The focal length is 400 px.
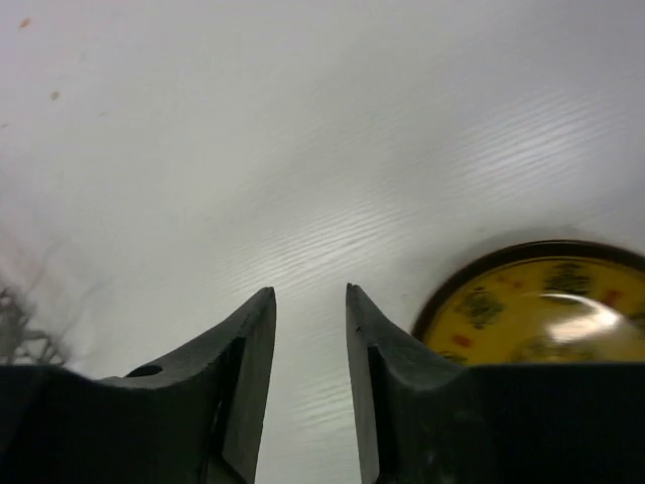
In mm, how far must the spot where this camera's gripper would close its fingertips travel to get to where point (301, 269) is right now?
103

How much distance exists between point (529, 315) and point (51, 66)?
402 millimetres

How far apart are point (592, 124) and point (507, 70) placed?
0.048 metres

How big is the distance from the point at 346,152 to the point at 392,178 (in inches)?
1.27

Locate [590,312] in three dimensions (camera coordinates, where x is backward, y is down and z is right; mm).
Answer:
(-189, 32, 127)

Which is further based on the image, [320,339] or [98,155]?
[98,155]

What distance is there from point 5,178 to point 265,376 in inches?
14.48

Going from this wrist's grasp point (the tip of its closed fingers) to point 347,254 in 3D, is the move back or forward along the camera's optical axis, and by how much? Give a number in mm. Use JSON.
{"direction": "forward", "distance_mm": 90}

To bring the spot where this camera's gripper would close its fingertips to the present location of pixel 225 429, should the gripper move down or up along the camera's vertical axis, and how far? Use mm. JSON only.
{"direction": "down", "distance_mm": 19}

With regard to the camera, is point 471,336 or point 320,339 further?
point 320,339

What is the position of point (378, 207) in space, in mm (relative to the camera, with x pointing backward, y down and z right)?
(-230, -22, 31)

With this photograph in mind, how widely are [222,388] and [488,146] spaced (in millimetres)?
182

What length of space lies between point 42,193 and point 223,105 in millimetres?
198

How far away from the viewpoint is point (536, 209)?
198mm

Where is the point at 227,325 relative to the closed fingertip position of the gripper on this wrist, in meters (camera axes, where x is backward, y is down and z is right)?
(0.044, 0.002, -0.021)

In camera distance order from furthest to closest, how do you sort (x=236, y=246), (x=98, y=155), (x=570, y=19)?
1. (x=98, y=155)
2. (x=236, y=246)
3. (x=570, y=19)

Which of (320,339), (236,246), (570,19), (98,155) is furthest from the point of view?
(98,155)

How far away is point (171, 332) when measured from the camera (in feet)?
0.970

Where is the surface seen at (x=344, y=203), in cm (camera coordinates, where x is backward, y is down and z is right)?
(-23.8, -2.5, 1.2)

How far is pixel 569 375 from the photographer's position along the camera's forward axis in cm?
3.3

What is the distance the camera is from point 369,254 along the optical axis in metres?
0.234

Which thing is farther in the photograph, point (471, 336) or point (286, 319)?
point (286, 319)

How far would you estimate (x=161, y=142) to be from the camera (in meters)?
0.289

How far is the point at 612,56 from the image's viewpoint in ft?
0.600

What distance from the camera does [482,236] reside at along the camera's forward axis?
20.9 centimetres

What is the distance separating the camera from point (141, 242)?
0.991ft

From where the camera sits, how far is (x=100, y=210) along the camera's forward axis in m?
0.317
